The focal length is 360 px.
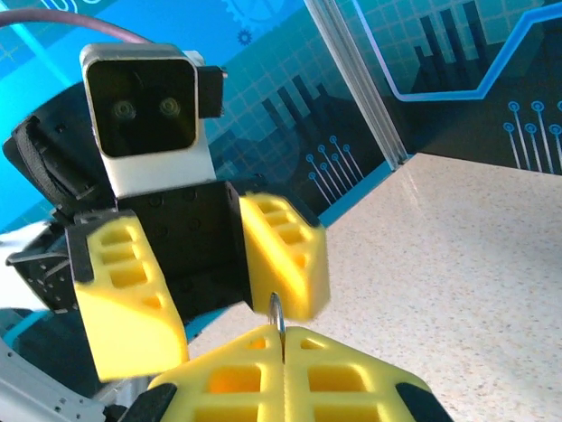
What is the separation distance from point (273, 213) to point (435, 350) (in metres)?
0.402

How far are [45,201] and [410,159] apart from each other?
78.5 centimetres

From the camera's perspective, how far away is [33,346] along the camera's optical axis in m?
0.719

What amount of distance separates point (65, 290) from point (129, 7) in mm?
594

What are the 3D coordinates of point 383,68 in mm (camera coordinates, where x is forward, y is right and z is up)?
(752, 218, 304)

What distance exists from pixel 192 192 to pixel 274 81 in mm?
657

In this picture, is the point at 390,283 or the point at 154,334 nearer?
the point at 154,334

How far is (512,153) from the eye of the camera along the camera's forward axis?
1.995ft

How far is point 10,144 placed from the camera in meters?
0.211

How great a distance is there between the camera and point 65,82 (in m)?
0.634

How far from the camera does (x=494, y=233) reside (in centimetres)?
53.9

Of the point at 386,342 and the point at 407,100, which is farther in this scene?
the point at 407,100

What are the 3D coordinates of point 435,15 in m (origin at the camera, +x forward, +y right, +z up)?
(0.564, 0.247, 0.313)

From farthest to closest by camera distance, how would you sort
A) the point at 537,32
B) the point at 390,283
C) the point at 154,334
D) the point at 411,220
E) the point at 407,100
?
the point at 407,100
the point at 411,220
the point at 390,283
the point at 537,32
the point at 154,334

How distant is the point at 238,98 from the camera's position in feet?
2.462

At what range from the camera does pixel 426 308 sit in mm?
505

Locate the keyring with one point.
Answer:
(276,313)

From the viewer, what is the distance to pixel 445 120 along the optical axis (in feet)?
2.289
